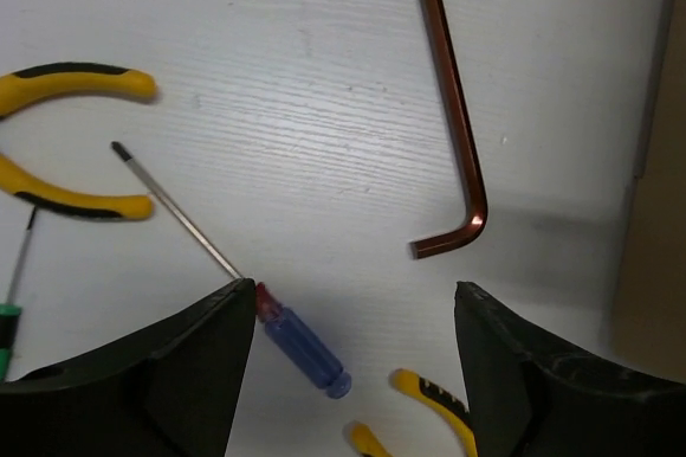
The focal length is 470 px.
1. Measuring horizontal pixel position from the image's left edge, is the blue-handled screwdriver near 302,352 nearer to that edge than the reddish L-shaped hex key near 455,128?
Yes.
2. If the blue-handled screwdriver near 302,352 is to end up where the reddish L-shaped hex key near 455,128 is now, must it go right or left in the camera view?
Right.
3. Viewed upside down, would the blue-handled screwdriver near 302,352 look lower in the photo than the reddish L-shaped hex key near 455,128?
No.
